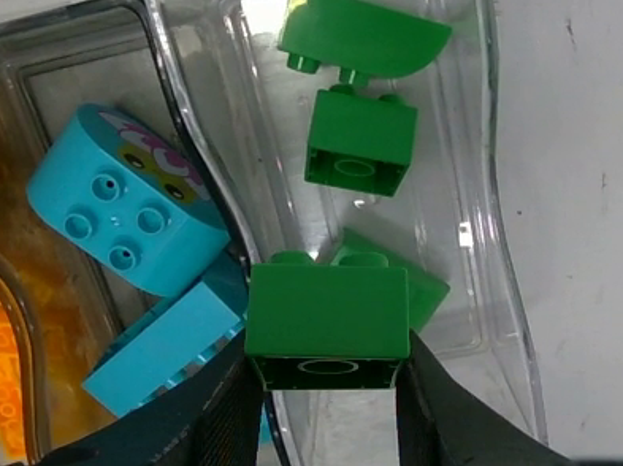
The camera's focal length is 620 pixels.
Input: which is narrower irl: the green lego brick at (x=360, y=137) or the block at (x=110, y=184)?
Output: the green lego brick
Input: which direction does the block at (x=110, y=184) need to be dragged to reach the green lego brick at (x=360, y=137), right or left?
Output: right
